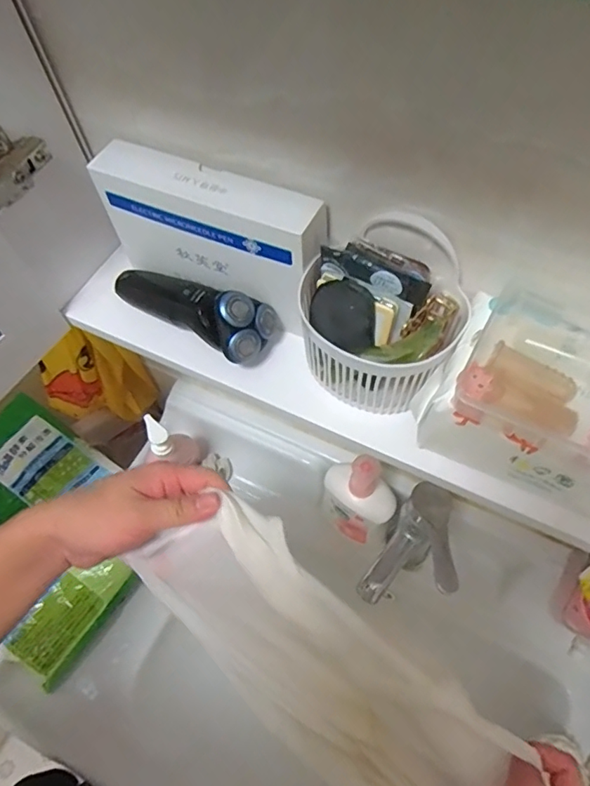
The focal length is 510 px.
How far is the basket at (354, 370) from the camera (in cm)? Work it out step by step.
Edges: (388, 211), (388, 414)
Actual size ≈ 15.2 cm
Apparent size = 414 − 211 = 203 px
Distance = focal length × actual size ÷ apparent size = 510 × 15.2 ÷ 203 = 38.2 cm
